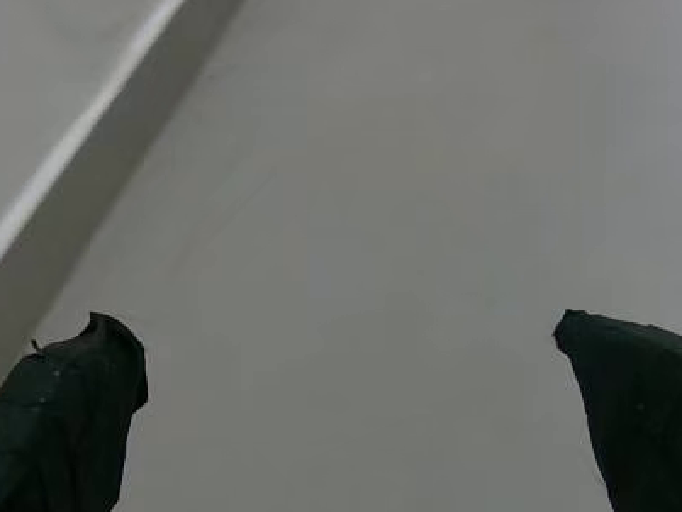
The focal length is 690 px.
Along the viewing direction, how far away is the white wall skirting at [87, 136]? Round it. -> The white wall skirting at [87, 136] sits about 0.63 m away.
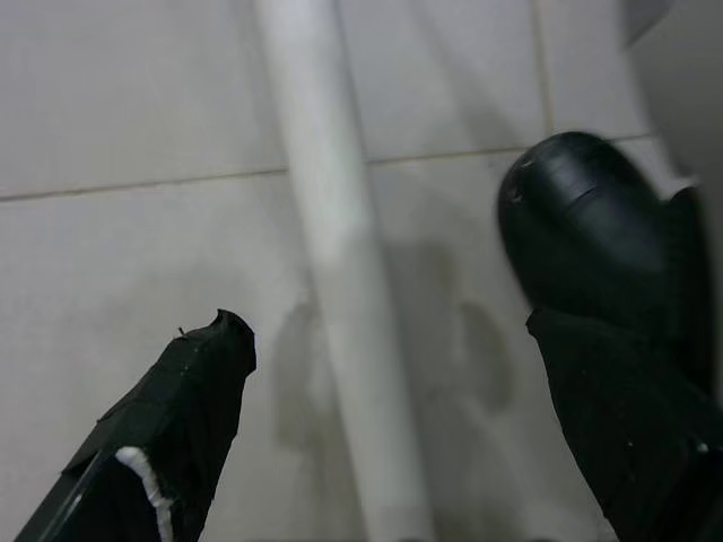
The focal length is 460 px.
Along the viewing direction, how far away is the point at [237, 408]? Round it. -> The point at [237, 408] sits about 0.09 m away.
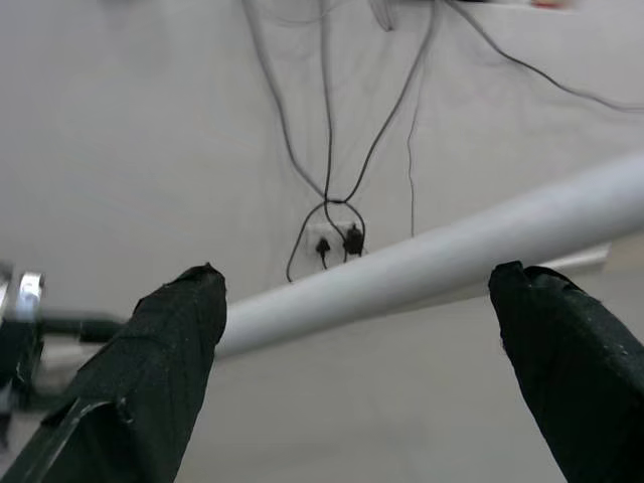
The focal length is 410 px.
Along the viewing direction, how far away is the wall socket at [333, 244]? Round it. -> The wall socket at [333, 244] sits about 0.95 m away.
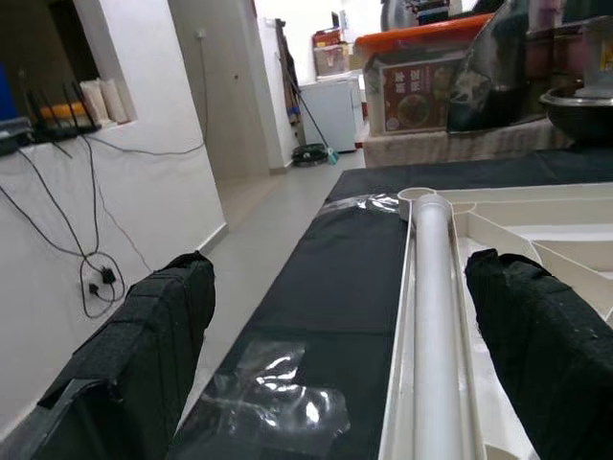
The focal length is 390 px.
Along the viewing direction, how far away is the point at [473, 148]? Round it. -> The point at [473, 148] sits about 0.98 m away.
